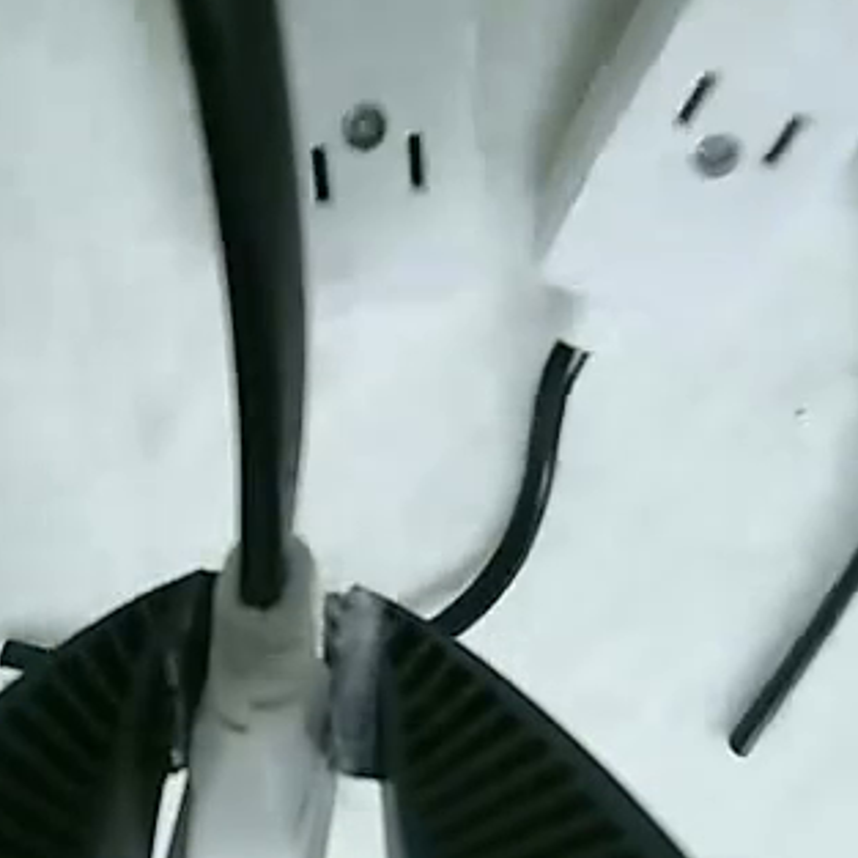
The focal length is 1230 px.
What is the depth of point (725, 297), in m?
0.170
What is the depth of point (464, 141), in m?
0.149
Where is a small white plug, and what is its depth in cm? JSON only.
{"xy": [259, 804], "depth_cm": 11.7}
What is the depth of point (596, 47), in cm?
16.4
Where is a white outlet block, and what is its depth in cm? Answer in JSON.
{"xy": [763, 56], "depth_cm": 14.6}
